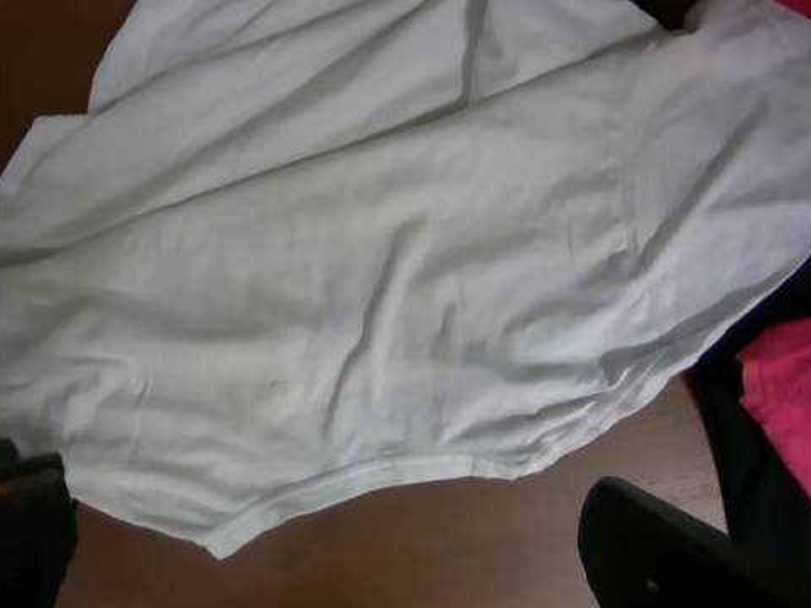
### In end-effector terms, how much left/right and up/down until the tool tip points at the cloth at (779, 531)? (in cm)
Move 27.0 cm right and 18.8 cm down to align with the cloth at (779, 531).

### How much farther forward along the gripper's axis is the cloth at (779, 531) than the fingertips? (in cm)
16.9 cm forward.

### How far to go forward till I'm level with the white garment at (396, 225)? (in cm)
28.9 cm ahead.

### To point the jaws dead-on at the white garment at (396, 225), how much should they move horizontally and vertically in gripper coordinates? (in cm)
In gripper coordinates, pointing the fingers straight at the white garment at (396, 225) calls for a shift of 4.6 cm right and 3.6 cm down.

